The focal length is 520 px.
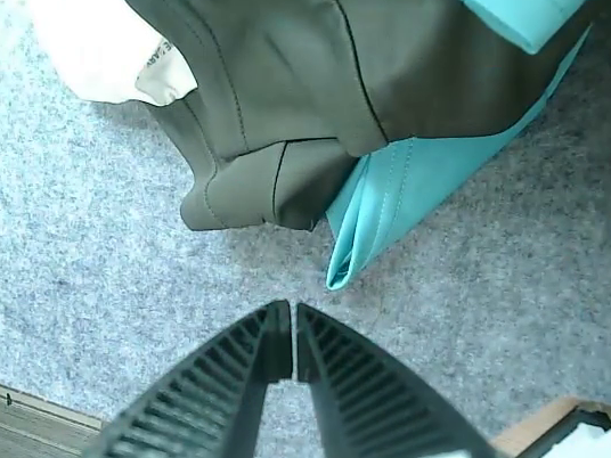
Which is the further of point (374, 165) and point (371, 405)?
point (374, 165)

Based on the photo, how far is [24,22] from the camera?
260 millimetres

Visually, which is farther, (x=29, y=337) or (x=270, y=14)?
(x=29, y=337)

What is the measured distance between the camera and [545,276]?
21.1 centimetres

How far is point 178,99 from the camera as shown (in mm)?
235

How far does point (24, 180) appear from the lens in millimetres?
276

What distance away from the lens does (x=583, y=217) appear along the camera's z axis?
0.204 metres

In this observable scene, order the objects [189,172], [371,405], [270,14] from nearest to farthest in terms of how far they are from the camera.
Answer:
[371,405]
[270,14]
[189,172]

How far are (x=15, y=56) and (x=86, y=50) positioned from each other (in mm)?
73

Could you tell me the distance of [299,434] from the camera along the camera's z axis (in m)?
0.260

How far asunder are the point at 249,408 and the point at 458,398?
156 millimetres

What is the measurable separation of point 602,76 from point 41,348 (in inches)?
11.97

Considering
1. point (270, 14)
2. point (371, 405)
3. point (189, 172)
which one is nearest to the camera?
point (371, 405)

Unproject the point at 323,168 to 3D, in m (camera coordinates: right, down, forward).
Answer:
(0.007, -0.023, 0.198)

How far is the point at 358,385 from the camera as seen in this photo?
3.91 inches

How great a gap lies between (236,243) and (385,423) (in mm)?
171

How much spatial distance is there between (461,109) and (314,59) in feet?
0.164

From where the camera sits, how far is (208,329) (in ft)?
0.859

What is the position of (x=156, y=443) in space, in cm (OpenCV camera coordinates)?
(-2.4, 3.4, 8.3)

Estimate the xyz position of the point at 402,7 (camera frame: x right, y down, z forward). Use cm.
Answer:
(2.7, -6.1, 14.3)

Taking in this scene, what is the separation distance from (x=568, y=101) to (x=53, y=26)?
0.700 ft

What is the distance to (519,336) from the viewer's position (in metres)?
0.217
